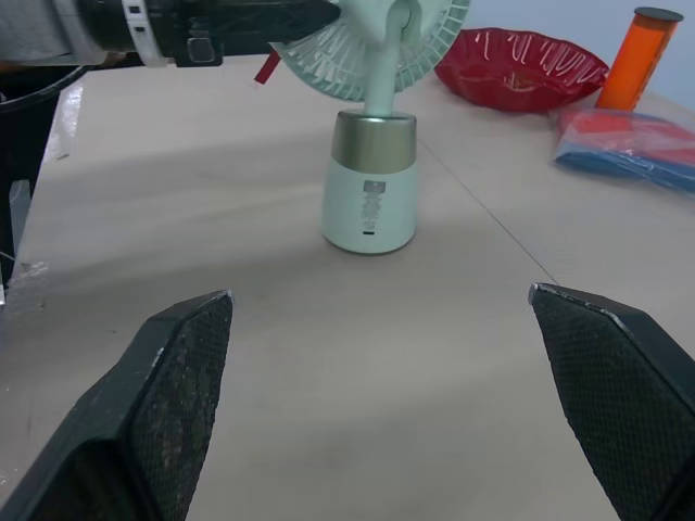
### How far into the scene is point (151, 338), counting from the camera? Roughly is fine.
7 centimeters

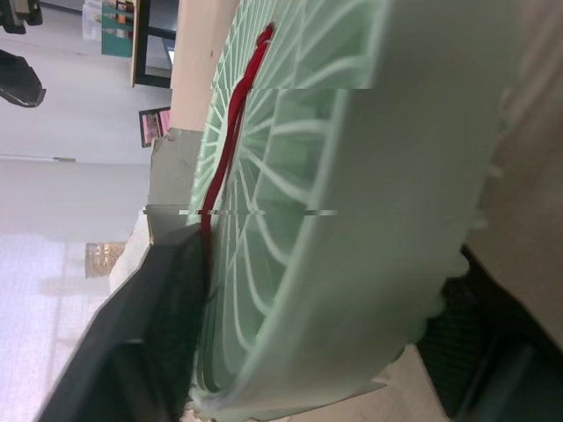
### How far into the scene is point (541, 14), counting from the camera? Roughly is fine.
9 centimeters

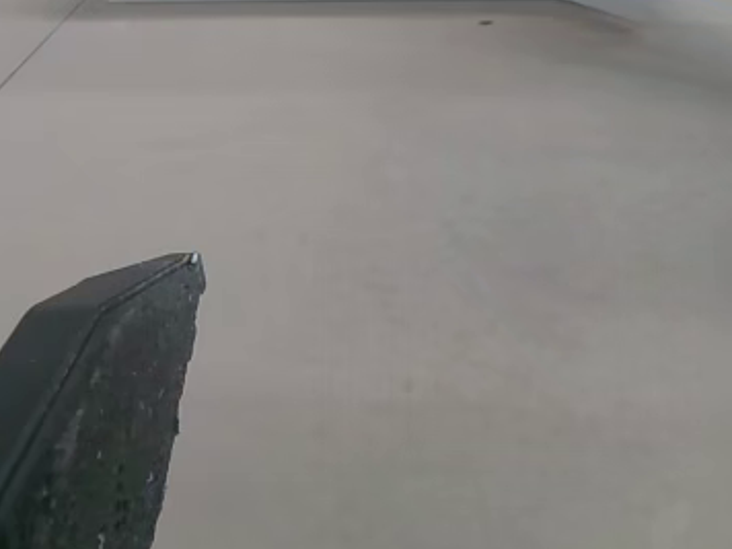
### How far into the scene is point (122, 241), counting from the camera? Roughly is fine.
30 centimeters

